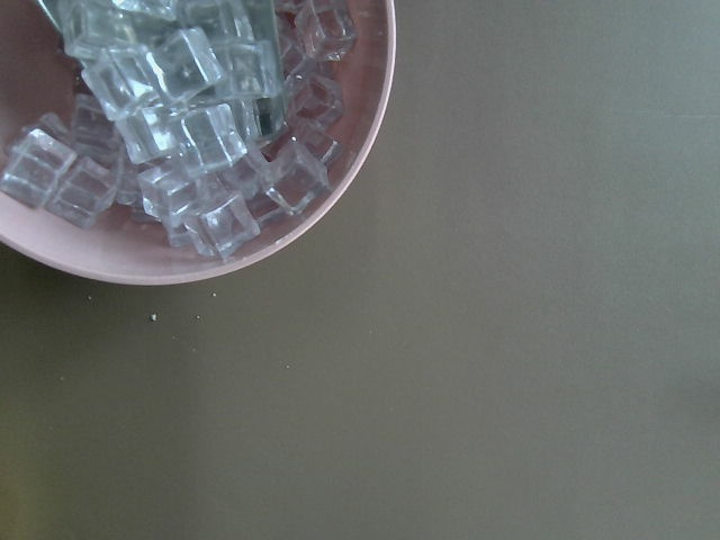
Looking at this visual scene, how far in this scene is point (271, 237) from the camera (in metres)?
0.223

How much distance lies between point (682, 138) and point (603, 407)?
0.179 meters

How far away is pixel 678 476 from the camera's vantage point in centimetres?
35.0

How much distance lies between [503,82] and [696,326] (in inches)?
8.02

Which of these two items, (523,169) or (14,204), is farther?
(523,169)

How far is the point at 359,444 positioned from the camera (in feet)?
1.069

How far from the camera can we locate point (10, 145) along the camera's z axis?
0.784 feet

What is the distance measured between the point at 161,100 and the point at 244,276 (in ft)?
0.397

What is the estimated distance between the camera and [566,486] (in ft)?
1.124

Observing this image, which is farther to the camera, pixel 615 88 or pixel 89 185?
pixel 615 88

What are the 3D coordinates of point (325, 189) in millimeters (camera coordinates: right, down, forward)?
(-16, -34, 227)

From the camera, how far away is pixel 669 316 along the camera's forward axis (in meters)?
0.338

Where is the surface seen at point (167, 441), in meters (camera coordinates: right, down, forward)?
(-0.117, 0.104, 0.313)

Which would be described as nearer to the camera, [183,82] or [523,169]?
[183,82]

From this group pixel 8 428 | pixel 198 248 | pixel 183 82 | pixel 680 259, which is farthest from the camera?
pixel 680 259

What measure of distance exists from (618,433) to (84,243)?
335mm

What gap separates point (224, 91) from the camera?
0.214 metres

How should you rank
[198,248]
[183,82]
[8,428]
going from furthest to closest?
[8,428] > [198,248] > [183,82]

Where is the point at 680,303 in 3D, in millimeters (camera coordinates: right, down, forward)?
(207, 23, 338)

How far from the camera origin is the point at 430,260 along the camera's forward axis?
319mm

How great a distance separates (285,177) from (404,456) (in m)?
0.196

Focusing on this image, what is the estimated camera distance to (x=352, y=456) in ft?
1.070

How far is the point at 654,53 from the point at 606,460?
26.2 centimetres
